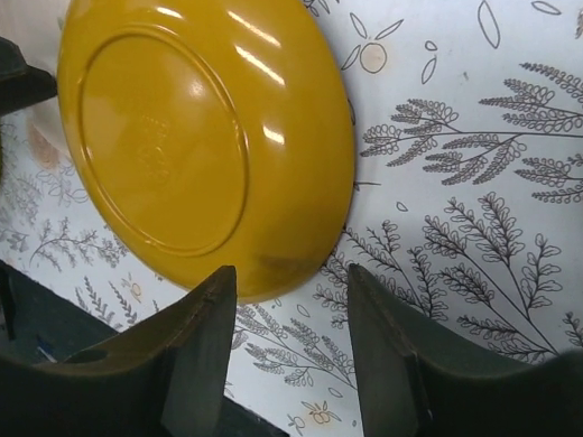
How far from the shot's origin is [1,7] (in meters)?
0.252

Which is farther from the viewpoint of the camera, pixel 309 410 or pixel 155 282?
pixel 155 282

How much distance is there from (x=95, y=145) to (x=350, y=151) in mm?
112

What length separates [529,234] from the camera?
124mm

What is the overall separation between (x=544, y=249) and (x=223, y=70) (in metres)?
0.109

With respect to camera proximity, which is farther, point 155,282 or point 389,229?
point 155,282

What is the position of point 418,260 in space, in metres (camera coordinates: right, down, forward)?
(0.042, 0.014, 0.146)

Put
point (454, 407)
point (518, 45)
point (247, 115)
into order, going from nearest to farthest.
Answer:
point (454, 407) → point (518, 45) → point (247, 115)

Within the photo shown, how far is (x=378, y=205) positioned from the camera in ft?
0.493

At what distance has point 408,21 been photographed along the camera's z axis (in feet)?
0.425

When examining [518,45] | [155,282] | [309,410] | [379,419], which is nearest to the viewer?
[379,419]

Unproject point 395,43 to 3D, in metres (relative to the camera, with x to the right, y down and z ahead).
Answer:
(0.032, -0.053, 0.133)

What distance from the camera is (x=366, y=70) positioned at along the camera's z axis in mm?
141

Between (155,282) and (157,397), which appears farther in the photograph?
(155,282)

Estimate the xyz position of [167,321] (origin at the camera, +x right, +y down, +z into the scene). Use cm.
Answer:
(-2.7, 2.2, 9.6)

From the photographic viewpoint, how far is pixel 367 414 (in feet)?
0.357

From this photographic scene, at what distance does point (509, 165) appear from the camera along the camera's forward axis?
123 millimetres

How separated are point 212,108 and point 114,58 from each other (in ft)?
0.157

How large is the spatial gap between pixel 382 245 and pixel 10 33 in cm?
24.8

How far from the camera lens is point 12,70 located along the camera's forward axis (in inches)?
7.01

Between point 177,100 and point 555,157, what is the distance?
0.118m

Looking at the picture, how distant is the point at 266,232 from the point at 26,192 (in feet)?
0.783

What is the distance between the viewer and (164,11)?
143 mm
